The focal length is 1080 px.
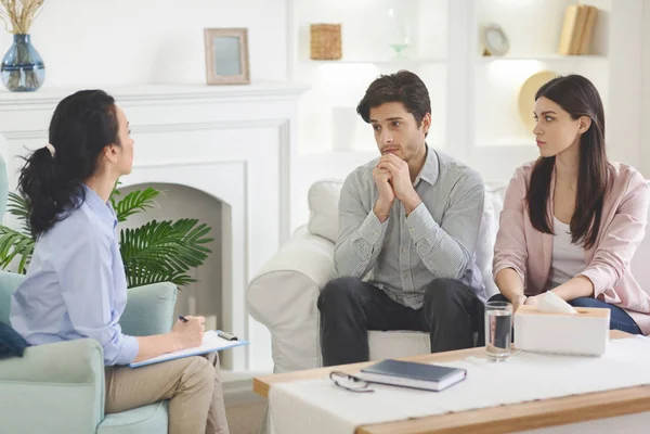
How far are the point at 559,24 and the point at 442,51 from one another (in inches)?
28.1

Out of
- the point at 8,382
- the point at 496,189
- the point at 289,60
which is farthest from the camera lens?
the point at 289,60

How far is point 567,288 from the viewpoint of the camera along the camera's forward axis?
304cm

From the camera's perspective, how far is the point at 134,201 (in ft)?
12.0

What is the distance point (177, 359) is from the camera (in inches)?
101

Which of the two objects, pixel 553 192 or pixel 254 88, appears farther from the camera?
pixel 254 88

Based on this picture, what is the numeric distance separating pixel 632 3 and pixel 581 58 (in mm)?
336

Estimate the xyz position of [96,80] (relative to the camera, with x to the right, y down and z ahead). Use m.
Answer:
(-0.86, -0.51, 4.09)

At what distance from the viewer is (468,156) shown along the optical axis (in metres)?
4.96

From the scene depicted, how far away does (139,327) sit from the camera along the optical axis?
9.27 ft

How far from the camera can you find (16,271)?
385 centimetres

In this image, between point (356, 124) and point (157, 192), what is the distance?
55.3 inches

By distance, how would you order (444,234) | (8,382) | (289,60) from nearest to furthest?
(8,382), (444,234), (289,60)

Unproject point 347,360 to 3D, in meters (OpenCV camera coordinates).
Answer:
(0.06, 0.42, 3.14)

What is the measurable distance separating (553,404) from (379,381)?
0.36 meters

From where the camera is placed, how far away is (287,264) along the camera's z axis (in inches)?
131

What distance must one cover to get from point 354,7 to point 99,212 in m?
2.56

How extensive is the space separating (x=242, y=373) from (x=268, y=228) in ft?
1.96

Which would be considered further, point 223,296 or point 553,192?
point 223,296

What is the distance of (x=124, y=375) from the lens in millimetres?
2527

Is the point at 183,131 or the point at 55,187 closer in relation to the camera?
the point at 55,187

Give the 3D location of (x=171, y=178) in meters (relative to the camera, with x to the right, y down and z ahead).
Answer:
(-0.58, -0.15, 4.12)

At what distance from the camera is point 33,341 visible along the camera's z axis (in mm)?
2514
